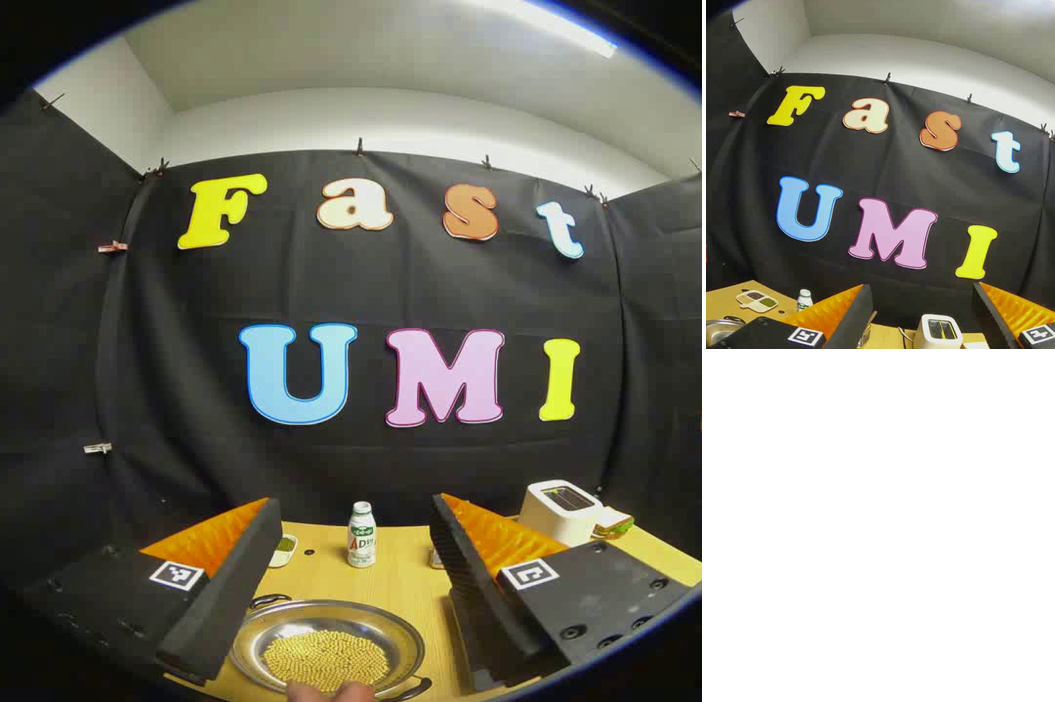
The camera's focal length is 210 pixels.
Tell me the distance from the viewpoint to the spot at (983,152). No need to be exact. Around 99 cm.
What's nearer the camera in this picture, the spot at (931,73) or the spot at (932,185)? The spot at (932,185).
Find which of the spot at (1024,206) and the spot at (940,57) lies farther from the camera. The spot at (940,57).
Estimate the distance that separates the spot at (931,73) and the spot at (983,152). No need to be exact. Around 96 cm.
distance the spot at (940,57) and the spot at (932,185)
No need to be exact. Around 143 cm.
